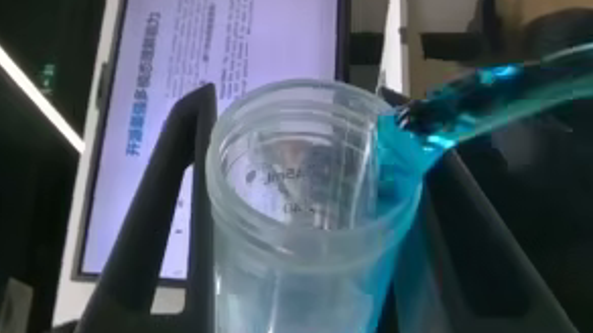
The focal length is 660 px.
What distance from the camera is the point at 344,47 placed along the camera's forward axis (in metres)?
3.113

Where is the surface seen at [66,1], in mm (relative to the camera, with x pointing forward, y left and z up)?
(5493, 2008, 1440)

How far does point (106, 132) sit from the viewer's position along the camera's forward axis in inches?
118.10

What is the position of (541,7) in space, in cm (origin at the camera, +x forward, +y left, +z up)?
(275.6, -99.6, 65.6)

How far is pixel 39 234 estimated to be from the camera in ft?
17.437

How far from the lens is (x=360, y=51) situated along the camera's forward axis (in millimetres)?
3260

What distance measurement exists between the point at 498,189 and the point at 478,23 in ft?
8.608

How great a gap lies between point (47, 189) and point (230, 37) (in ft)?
9.742

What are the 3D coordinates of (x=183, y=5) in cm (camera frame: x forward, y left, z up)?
(317.9, 56.0, 79.9)

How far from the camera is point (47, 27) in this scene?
5.284m

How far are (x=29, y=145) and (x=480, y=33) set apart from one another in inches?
143.40

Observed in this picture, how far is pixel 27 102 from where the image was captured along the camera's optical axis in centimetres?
511.6

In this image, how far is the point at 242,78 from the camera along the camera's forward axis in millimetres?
3063

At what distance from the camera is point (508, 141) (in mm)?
736

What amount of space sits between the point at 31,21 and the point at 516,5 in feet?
12.337

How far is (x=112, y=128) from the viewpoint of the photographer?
3004mm

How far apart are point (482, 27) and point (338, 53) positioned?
0.677 m
